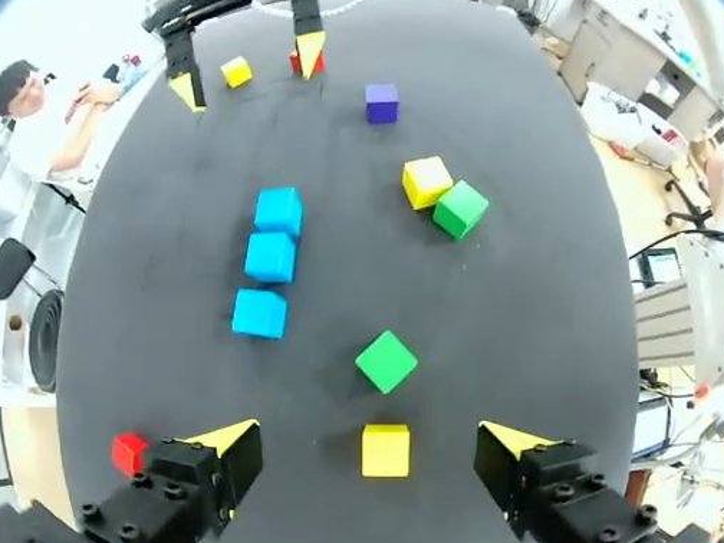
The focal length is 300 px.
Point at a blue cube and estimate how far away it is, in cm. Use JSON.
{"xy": [259, 315], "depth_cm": 20.3}
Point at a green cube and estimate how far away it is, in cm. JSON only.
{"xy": [387, 359], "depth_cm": 19.4}
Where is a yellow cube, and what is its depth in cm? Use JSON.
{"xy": [387, 441], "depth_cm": 18.4}
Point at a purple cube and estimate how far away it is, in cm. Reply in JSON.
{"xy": [379, 94], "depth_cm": 23.6}
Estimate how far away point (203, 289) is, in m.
0.240
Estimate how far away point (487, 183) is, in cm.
24.7
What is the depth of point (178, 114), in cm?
29.0
